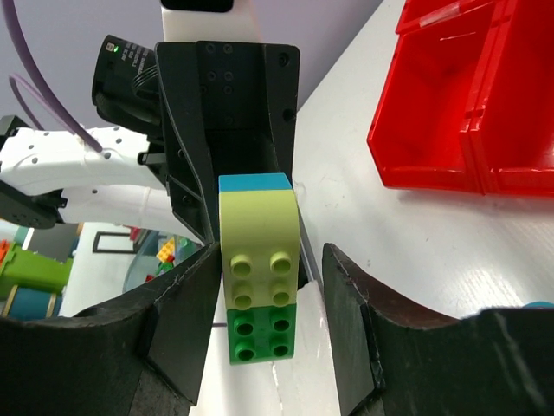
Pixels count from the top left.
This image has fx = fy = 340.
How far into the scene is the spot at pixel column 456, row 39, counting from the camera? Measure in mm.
About 361 millimeters

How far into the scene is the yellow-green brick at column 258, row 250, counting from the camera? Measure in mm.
About 138 millimeters

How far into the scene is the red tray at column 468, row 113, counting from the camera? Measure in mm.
About 291 millimeters

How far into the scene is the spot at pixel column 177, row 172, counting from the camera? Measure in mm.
About 207 millimeters

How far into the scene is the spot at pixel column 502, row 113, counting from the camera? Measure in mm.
About 291 millimeters

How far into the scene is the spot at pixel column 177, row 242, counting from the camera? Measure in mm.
About 879 millimeters

